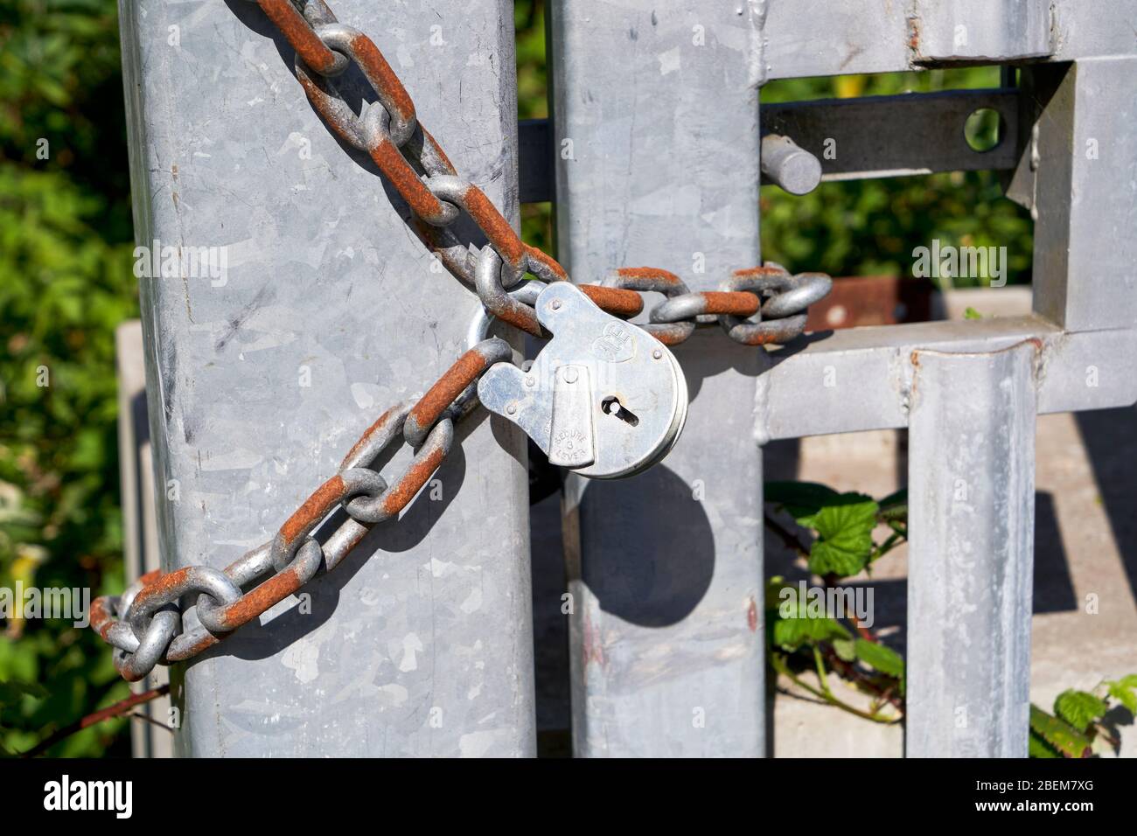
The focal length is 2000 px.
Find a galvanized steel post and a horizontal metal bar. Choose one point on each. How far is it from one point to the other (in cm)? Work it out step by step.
Galvanized steel post: at (970, 552), depth ~ 102.6 cm
Horizontal metal bar: at (841, 135), depth ~ 104.2 cm
Gap in the image plane ~ 22.5 cm
Depth gap = 104.2 - 102.6 = 1.6 cm
Total distance = sqrt(gap in the image plane**2 + depth gap**2) = sqrt(22.5**2 + 1.6**2) = 22.6 cm
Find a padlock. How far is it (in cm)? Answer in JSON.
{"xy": [591, 389], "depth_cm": 89.0}
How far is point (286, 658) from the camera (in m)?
0.924
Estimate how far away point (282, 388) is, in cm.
89.9
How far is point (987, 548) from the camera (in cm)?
102.5
